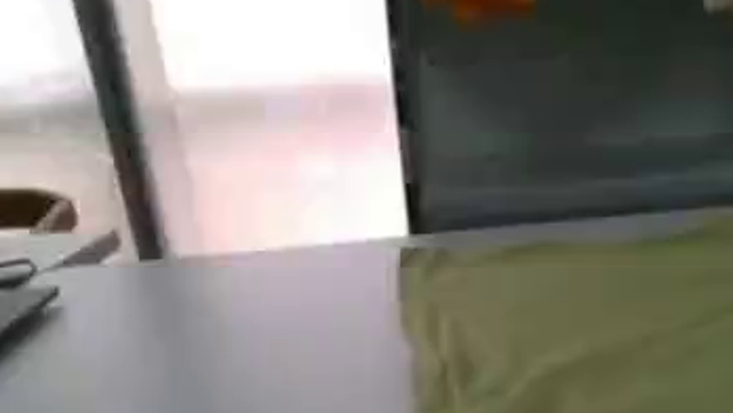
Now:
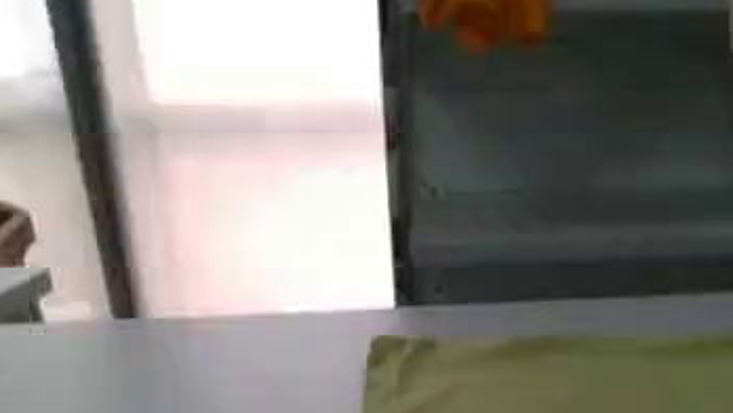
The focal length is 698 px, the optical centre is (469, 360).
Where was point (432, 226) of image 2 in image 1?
[442, 185]
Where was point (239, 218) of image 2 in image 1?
[259, 193]
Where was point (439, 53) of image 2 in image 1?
[438, 27]
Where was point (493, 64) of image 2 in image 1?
[489, 34]
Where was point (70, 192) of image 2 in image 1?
[103, 177]
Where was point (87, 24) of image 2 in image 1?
[111, 18]
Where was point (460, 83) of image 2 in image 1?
[459, 54]
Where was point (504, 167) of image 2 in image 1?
[504, 131]
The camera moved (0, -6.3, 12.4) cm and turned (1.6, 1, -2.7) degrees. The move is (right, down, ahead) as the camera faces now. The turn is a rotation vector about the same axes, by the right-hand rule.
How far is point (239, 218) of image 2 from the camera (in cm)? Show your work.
In image 1: (259, 193)
Lens distortion: small
With the camera's turn undone = (259, 193) rotated by (-1.6, -1, 2.7) degrees = (255, 203)
Disparity in x = 255 - 239 = 16 px
Pixels from centre = 255 - 469 = -214 px
Depth = (focal length · move right - pixels from centre · move ahead) / disparity = (698 · 0 - (-214) · 12.4) / 16 = (0 - (-2653.6)) / 16 = 2653.6 / 16 = 165.8 cm
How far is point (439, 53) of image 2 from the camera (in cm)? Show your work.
In image 1: (438, 27)
Lens distortion: small
With the camera's turn undone = (438, 27) rotated by (-1.6, -1, 2.7) degrees = (441, 49)
Disparity in y = 49 - 53 = -4 px, too small to triangulate
Estimated depth ≈ 132.9 cm
